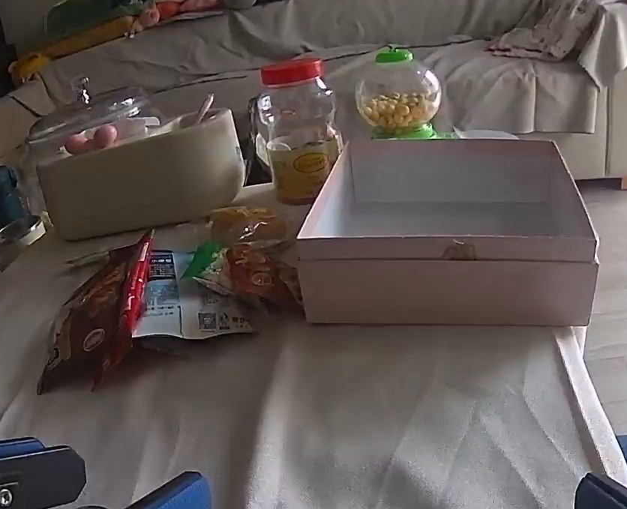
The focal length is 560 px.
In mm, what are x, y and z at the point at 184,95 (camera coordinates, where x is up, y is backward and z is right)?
(594, -1979, -482)

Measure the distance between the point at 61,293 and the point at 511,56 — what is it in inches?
63.55

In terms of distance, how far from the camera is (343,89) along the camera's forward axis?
1662mm

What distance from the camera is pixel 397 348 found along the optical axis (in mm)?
363

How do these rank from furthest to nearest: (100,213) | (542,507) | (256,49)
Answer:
(256,49) > (100,213) > (542,507)

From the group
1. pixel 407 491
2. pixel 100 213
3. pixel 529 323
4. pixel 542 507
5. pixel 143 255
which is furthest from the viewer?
pixel 100 213

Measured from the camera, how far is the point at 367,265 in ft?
1.213

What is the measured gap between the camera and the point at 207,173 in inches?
23.36

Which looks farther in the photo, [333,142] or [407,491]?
[333,142]

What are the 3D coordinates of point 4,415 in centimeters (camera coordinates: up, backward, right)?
(-11.4, -37.8, -24.7)

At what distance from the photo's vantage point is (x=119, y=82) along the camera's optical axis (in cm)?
225.4

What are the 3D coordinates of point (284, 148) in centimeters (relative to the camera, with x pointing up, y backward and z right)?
(11.3, -58.5, -3.2)

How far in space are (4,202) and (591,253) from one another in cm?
81.5

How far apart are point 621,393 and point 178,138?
91.6 cm

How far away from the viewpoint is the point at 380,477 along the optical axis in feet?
0.890

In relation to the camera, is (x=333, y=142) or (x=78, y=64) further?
(x=78, y=64)

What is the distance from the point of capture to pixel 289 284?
42.3 cm

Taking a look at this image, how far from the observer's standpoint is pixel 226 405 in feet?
1.132

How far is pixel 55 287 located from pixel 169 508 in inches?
19.78

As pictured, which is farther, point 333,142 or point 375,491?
point 333,142

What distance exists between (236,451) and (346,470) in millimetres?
69

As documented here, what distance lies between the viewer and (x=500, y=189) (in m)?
0.519

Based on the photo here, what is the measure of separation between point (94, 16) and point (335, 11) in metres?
1.031
